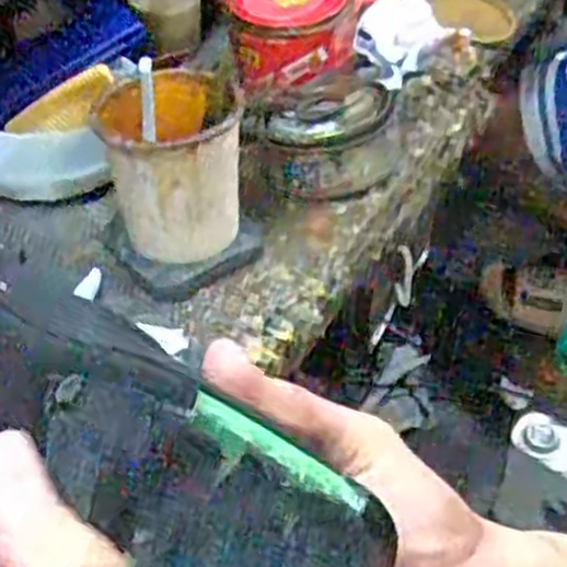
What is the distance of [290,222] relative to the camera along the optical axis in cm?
61.2

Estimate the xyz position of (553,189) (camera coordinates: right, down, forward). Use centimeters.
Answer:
(35.2, -12.2, 112.3)

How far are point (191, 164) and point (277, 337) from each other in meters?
0.122

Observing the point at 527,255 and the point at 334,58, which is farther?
the point at 527,255

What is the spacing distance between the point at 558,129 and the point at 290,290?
61.7cm

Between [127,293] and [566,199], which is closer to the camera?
[127,293]

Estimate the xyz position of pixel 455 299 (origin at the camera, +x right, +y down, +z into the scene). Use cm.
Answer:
(25.8, 2.3, 129.3)

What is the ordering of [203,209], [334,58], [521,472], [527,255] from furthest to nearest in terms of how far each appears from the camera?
[527,255] → [521,472] → [334,58] → [203,209]

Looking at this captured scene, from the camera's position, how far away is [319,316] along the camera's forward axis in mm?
561

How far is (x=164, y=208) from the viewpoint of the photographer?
0.533 m

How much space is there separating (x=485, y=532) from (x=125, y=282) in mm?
343

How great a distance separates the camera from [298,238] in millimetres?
604

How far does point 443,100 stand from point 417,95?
0.023m

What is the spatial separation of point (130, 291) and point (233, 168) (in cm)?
11.3

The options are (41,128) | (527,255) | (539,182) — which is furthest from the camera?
(527,255)

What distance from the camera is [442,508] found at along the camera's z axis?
0.274 metres

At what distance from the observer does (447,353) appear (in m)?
1.289

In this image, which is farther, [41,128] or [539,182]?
[539,182]

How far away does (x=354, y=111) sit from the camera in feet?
2.027

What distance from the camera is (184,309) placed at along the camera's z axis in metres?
0.554

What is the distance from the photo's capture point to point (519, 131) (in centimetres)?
106.1

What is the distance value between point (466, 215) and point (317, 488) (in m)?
1.010

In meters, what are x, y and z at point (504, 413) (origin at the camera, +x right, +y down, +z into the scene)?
(0.321, 0.188, 1.264)
